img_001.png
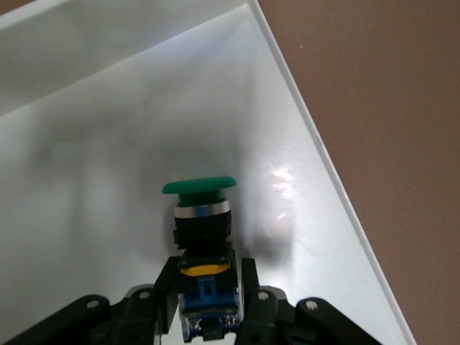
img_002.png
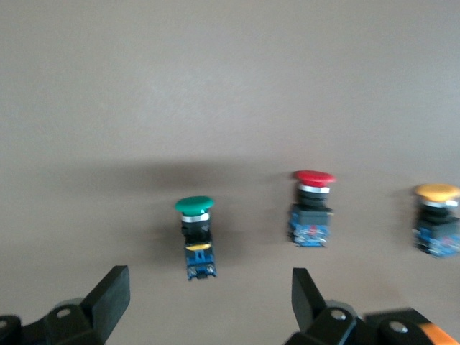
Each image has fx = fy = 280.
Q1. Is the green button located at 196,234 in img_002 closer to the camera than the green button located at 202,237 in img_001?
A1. No.

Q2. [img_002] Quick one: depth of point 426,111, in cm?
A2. Approx. 31.8 cm.

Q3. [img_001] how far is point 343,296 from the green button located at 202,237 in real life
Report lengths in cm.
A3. Approx. 9.6 cm.

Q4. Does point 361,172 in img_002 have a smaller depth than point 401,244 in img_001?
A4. No.

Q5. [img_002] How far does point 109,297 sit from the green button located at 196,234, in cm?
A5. Approx. 15.4 cm.

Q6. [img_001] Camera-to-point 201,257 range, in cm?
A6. Approx. 13.5 cm.

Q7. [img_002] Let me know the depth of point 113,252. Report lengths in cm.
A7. Approx. 29.5 cm.

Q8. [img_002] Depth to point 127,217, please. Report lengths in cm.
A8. Approx. 29.2 cm.

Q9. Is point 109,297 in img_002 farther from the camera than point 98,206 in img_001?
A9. No.

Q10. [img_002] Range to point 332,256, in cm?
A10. Approx. 32.9 cm.

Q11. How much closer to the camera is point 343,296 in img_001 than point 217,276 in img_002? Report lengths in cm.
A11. 15.0 cm.

